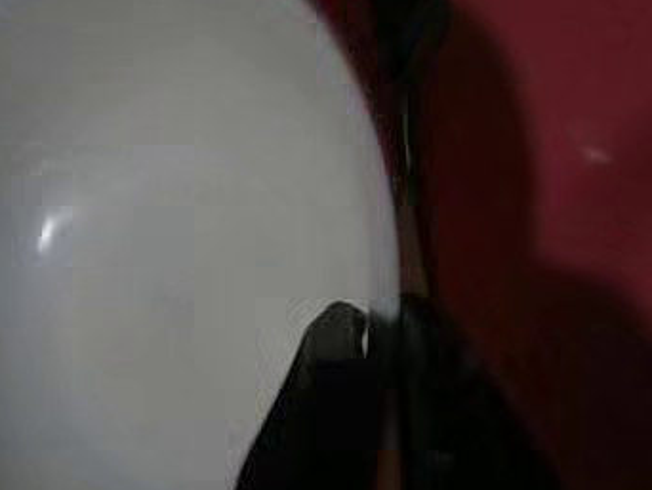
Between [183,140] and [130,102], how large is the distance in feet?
0.04

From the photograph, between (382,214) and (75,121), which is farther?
(75,121)

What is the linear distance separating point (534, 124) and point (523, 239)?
2.5 centimetres

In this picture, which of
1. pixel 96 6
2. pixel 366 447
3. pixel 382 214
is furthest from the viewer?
pixel 96 6

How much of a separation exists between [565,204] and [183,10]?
0.08 m

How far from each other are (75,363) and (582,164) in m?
0.12

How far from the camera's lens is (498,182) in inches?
6.44

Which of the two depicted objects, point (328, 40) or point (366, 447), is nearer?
point (366, 447)

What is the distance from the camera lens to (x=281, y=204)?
0.14 m

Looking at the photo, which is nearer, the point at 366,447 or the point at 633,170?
the point at 366,447

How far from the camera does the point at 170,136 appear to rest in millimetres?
157

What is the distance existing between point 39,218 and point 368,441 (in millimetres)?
115

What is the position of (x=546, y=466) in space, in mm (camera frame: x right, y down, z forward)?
(21, 21, 77)

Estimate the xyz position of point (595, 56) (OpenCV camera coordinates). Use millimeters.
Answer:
(55, -38, 155)

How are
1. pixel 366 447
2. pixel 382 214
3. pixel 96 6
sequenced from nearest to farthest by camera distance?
1. pixel 366 447
2. pixel 382 214
3. pixel 96 6

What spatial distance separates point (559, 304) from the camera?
0.479 feet

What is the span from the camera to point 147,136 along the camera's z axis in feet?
0.52

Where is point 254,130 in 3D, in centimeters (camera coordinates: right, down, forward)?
(-1.3, -2.1, 14.1)

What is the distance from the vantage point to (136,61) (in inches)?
5.82

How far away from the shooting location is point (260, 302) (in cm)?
14.9

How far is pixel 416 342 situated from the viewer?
93mm

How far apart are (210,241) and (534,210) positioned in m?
0.07

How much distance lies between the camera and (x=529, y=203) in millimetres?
158
